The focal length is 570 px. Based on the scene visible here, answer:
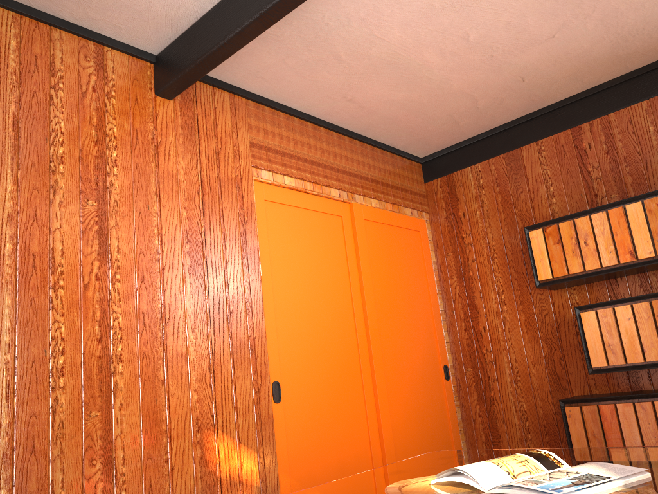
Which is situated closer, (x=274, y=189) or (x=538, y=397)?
(x=274, y=189)

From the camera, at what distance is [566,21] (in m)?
2.91

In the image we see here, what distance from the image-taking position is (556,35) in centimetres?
303

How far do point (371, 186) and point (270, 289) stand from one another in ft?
4.06

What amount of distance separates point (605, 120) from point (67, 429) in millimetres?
3431

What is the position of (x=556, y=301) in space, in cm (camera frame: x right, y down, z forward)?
(147, 36, 370)

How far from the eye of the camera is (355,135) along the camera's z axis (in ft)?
12.8

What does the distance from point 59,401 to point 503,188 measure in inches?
122

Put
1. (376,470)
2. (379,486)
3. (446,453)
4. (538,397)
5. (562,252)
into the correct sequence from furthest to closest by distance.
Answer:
(538,397) > (562,252) > (446,453) > (376,470) > (379,486)

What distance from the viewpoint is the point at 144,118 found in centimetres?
268

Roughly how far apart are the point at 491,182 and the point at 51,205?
294cm

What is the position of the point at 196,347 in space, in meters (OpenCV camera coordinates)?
(-0.60, 0.45, 2.57)

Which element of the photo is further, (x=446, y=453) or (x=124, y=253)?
(x=124, y=253)

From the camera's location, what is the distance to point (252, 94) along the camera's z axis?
10.6 feet

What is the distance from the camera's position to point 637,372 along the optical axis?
334cm

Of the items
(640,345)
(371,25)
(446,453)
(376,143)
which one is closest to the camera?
(446,453)

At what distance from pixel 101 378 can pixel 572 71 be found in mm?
3066

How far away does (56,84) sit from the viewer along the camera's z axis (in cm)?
239

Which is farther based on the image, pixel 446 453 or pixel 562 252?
pixel 562 252

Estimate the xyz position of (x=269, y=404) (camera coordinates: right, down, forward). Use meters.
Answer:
(-0.29, 0.78, 2.80)

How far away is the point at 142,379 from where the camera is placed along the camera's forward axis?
2.35 metres

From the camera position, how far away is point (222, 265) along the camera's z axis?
2.80 m

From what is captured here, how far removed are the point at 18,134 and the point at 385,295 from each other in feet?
7.71
